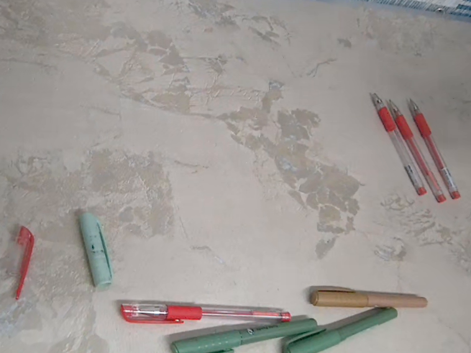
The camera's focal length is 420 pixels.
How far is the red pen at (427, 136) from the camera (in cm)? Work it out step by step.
True size ≈ 14.1 cm
Edge pixels: (410, 99), (456, 198)
Apparent size = sqrt((456 - 410)^2 + (198 - 99)^2) = 109 px
Distance from the camera = focal length * true size / apparent size = 420 * 14.1 / 109 = 54.3 cm
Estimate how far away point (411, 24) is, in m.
0.649
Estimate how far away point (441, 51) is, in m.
0.646
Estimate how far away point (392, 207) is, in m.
0.472
